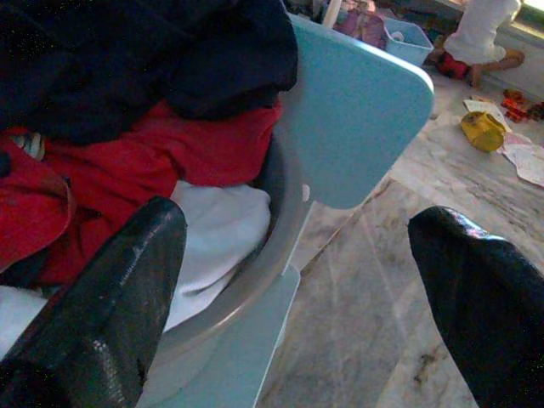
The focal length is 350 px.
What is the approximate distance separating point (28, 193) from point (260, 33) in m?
0.211

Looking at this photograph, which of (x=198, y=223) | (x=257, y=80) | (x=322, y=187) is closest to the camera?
(x=198, y=223)

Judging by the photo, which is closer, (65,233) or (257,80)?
(65,233)

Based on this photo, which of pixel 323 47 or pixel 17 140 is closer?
pixel 17 140

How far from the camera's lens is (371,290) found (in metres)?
0.926

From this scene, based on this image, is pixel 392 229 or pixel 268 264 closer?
pixel 268 264

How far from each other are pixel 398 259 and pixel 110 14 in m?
0.950

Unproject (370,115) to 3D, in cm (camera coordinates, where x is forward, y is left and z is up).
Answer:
(35.4, -10.2, 8.9)

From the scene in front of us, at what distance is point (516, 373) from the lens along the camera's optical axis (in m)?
0.063

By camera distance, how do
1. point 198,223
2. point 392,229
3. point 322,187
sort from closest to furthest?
1. point 198,223
2. point 322,187
3. point 392,229

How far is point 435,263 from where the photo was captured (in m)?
0.089

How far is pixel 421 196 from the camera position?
1.183 m

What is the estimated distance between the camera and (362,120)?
36.0 cm

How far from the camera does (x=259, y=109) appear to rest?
29.9cm

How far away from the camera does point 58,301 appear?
0.198ft

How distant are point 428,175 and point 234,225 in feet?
3.947

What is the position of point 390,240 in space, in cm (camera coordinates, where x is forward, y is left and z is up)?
(103.7, -35.9, -11.9)

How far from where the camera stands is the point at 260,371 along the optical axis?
1.498ft

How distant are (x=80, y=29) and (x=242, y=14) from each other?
0.405 ft

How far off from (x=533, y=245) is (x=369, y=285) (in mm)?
640

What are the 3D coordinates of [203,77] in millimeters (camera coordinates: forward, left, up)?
(274, 54, 99)

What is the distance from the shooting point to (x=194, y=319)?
0.164 metres

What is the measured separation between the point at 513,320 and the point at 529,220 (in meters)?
1.438
